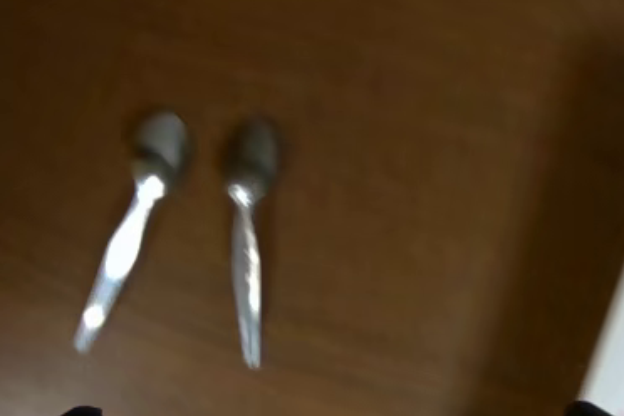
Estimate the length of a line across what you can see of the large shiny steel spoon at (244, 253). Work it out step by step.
Real size ≈ 10.9 cm
Edge pixels: (238, 326), (256, 119)
Size in pixels = sqrt((256 - 238)^2 + (326 - 119)^2) = 208 px
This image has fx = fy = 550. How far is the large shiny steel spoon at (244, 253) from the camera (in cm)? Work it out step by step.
Depth = focal length * real size / size in pixels = 550 * 10.9 / 208 = 28.8 cm
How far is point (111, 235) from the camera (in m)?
0.291
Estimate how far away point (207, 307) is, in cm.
29.2
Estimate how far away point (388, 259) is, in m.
0.282
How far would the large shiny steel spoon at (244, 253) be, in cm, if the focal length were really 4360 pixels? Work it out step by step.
Depth = focal length * real size / size in pixels = 4360 * 10.9 / 208 = 228.5 cm
